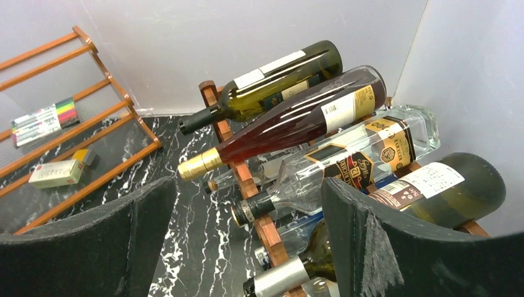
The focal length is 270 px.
claw tip to the red wine bottle at 333,103 distance: 26.3 cm
forward distance from the jaw tips along the approach axis to the dark green wine bottle at 310,66: 30.2 cm
the dark green wine bottle at 310,66 left-right relation to gripper: right
